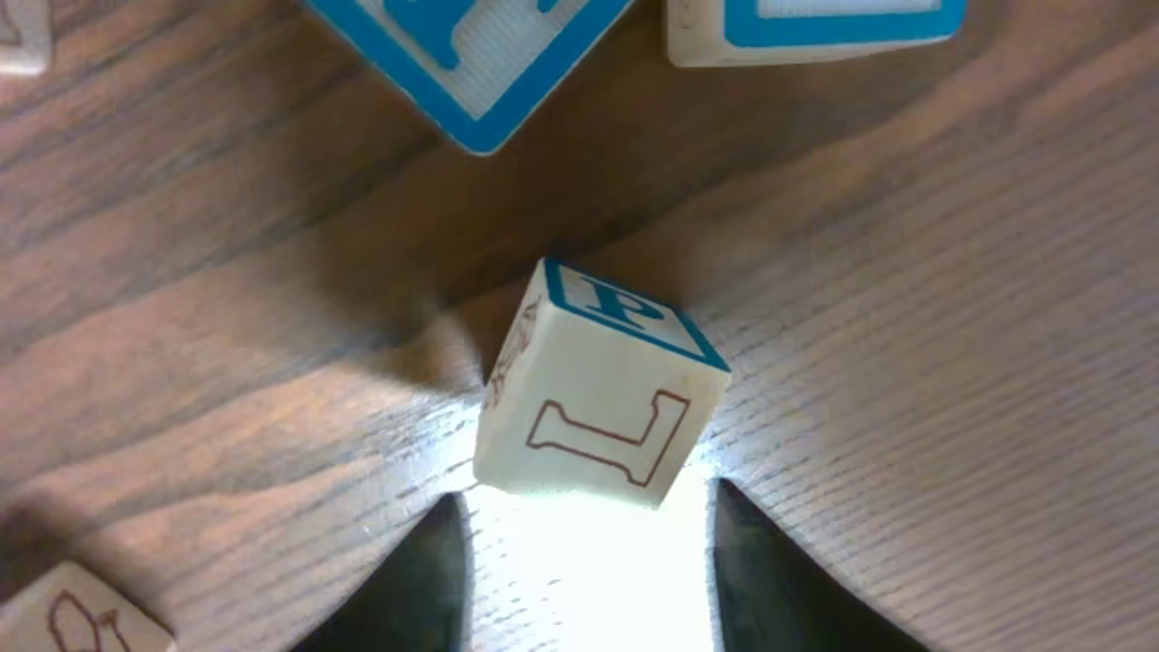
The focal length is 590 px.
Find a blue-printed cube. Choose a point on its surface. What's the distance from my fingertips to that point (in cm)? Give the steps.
Where the fingertips would meet: at (572, 539), depth ≈ 9.5 cm
Blue-printed cube: at (609, 373), depth ≈ 9.0 cm
Forward = object depth − fingertip depth = 9.0 − 9.5 = -0.5 cm
Right of the fingertips ≈ 0.6 cm
Down from the fingertips ≈ -2.7 cm
Distance = √(forward² + right² + down²) = √((-0.5)² + 0.6² + (-2.7)²) = 2.8 cm
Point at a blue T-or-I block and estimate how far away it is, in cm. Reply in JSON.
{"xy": [477, 55], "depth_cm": 6.9}
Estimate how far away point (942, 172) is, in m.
0.11
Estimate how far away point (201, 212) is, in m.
0.10
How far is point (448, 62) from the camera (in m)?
0.07
